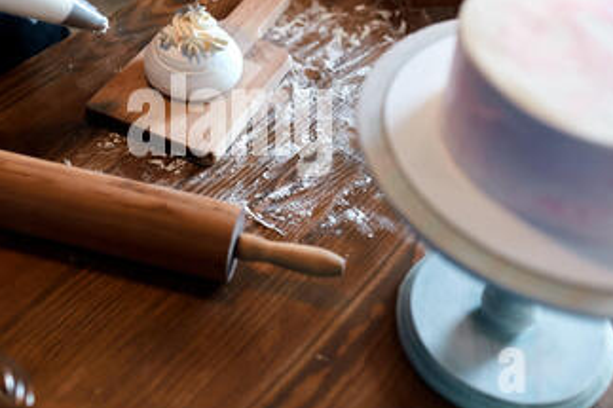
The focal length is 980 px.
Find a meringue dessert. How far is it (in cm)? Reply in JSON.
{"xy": [194, 57], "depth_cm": 89.5}
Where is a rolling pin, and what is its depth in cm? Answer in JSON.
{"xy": [99, 211], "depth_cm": 77.6}
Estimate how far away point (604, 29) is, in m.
0.630
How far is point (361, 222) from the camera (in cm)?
82.9
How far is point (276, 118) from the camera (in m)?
0.920
